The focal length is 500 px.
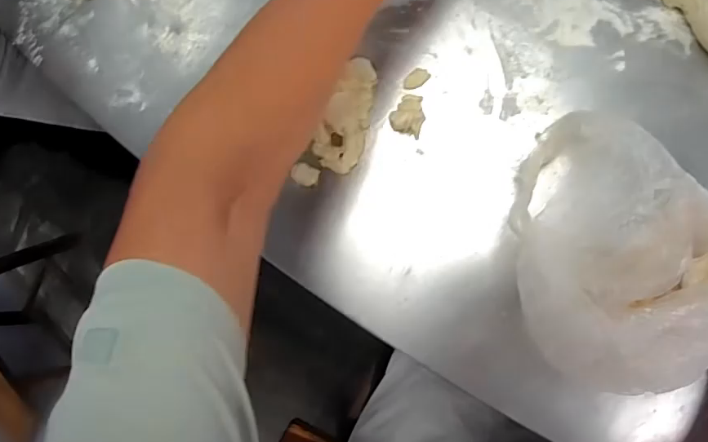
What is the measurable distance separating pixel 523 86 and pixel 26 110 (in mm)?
816

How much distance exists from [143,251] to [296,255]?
0.678ft

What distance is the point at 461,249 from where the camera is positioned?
15.96 inches

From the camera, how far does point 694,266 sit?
31.5 cm

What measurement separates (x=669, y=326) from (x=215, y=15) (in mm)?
473

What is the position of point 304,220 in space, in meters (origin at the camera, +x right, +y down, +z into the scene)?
(-0.043, -0.001, 0.437)

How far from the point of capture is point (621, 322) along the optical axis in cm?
27.1

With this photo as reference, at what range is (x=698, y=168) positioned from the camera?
35.9cm

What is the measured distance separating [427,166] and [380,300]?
119 mm

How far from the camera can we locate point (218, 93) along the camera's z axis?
0.861ft

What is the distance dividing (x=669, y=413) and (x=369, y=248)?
1.023 feet

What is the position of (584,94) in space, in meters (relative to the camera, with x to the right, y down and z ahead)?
(0.195, -0.107, 0.386)

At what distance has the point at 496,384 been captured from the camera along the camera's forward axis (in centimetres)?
39.9

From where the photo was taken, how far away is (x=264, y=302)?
138.6cm

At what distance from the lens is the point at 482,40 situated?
1.325 ft

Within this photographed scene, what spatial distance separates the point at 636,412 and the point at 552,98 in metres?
0.289

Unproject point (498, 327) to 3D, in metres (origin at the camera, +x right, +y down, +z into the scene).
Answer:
(0.118, 0.090, 0.399)

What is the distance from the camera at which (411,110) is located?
0.402 m
